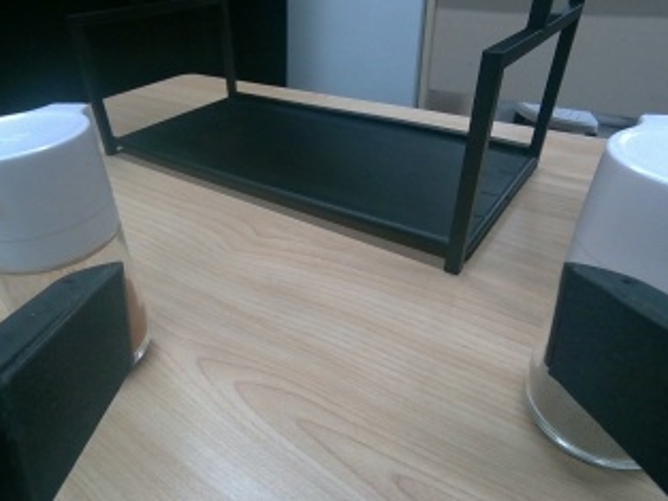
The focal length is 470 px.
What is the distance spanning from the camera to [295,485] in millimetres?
193

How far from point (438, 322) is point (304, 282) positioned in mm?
90

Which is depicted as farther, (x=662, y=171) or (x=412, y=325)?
(x=412, y=325)

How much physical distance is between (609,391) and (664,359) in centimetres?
1.5

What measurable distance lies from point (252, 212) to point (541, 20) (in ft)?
0.817

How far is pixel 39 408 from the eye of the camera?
0.057 metres

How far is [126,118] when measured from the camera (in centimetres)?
66.5

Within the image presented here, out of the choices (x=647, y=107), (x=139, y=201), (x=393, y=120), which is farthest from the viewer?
(x=647, y=107)

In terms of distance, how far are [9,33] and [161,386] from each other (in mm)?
905

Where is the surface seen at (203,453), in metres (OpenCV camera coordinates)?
(-0.059, 0.091, 0.205)

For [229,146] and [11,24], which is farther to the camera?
[11,24]

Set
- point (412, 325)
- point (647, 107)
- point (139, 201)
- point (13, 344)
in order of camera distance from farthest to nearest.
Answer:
1. point (647, 107)
2. point (139, 201)
3. point (412, 325)
4. point (13, 344)

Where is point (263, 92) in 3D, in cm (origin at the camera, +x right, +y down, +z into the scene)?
(-11.5, -25.6, 74.6)

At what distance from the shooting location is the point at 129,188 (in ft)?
1.473

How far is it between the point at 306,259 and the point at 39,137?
0.629 feet

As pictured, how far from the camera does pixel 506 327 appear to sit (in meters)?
0.274

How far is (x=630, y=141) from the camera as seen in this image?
17.2cm

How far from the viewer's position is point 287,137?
516 millimetres

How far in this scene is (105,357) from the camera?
0.075 m

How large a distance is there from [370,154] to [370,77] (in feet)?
4.842

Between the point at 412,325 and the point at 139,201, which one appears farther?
the point at 139,201

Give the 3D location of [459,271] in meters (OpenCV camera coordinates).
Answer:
(0.084, 0.014, 0.322)

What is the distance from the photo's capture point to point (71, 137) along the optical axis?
0.181m
